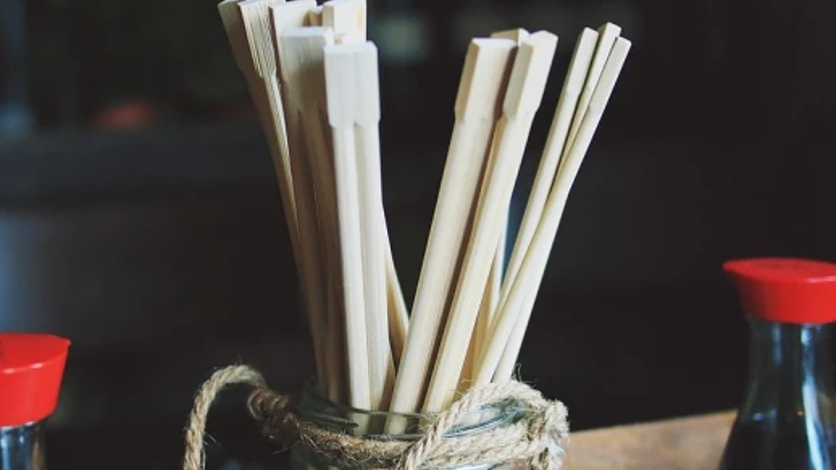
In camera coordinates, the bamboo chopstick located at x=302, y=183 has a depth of 60.1 centimetres.
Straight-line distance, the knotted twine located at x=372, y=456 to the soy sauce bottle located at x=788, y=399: 19.3 centimetres.
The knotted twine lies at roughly 59.6 centimetres from the camera.
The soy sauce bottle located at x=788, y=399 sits 70.1 centimetres from the camera.
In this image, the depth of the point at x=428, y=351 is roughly 60.3 centimetres.
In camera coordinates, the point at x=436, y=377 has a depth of 60.4 centimetres.
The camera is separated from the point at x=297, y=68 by 55.8 centimetres.
